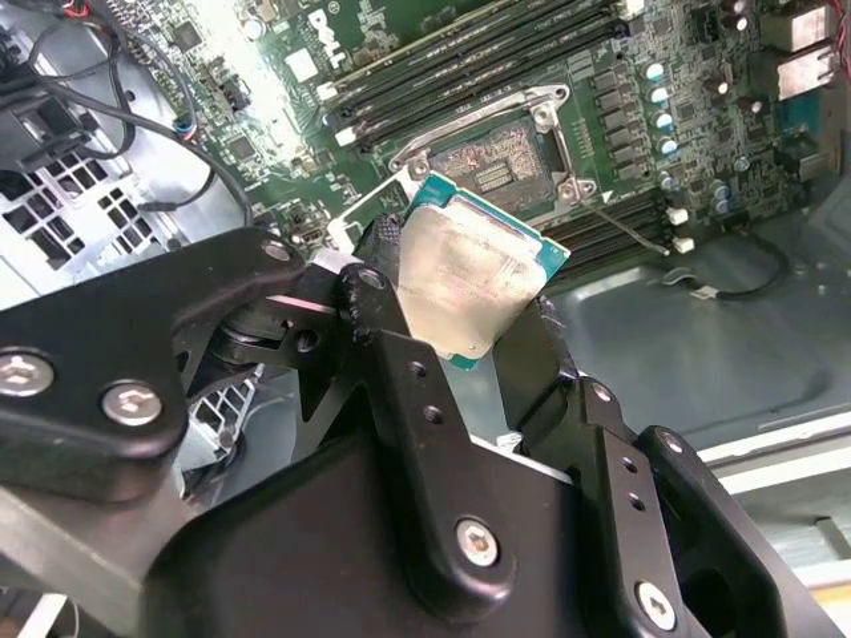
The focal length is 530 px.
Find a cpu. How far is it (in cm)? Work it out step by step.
Location: (472, 285)
Edges: (399, 237), (519, 311)
Size in the image = sqrt((519 - 399)^2 + (311 - 237)^2) = 141 px
Actual size ≈ 4.1 cm
Distance from the camera = focal length * actual size / size in the image = 530 * 4.1 / 141 = 15.4 cm
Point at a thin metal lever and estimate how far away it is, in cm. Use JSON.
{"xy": [640, 237], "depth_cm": 31.4}
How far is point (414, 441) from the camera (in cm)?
7.2
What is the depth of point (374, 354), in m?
0.088
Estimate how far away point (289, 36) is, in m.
0.259
